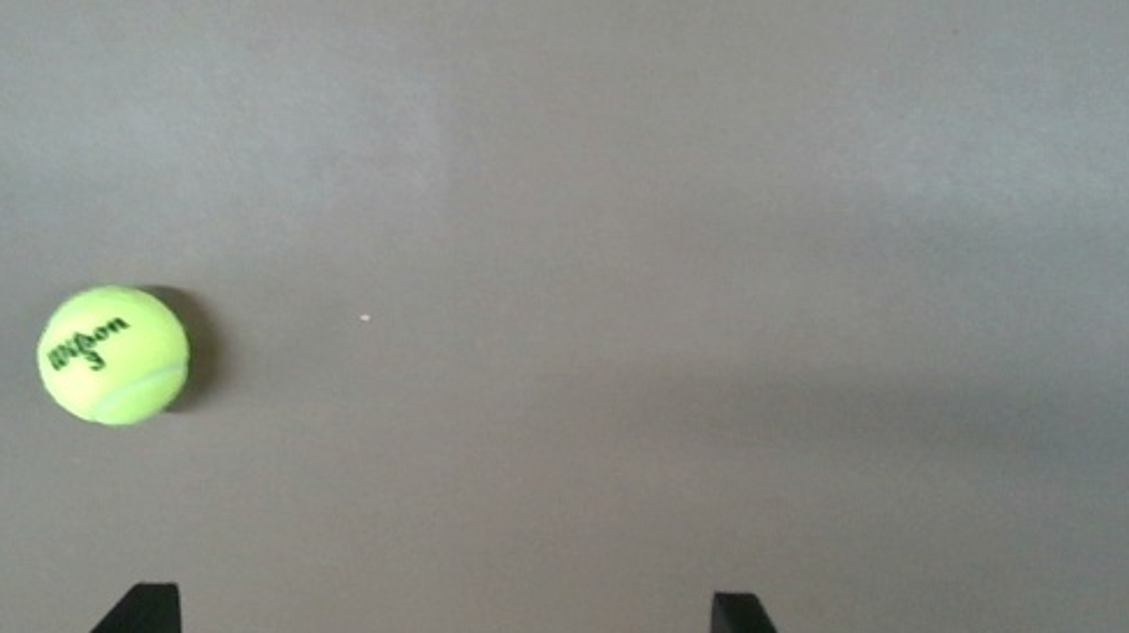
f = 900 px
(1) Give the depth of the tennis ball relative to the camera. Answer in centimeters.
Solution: 42
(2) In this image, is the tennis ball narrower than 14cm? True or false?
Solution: True
